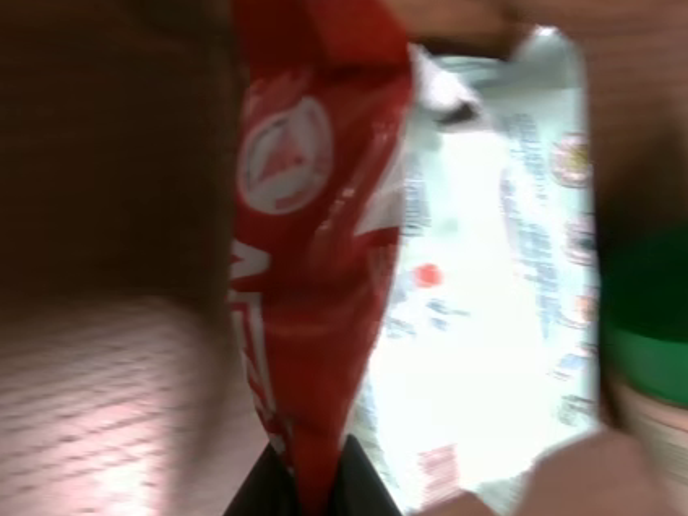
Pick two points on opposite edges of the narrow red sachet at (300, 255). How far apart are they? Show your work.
Actual size: about 2.5 cm
Edge pixels: (232, 255), (395, 256)
Apparent size = sqrt((395 - 232)^2 + (256 - 255)^2) = 163 px
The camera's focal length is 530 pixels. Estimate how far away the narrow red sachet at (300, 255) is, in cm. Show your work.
Depth = focal length * actual size / apparent size = 530 * 2.5 / 163 = 8.1 cm
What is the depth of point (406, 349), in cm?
12.3
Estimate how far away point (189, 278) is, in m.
0.123
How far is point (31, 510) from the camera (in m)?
0.120
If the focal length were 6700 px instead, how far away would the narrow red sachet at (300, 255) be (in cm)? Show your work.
Depth = focal length * actual size / apparent size = 6700 * 2.5 / 163 = 102.8 cm
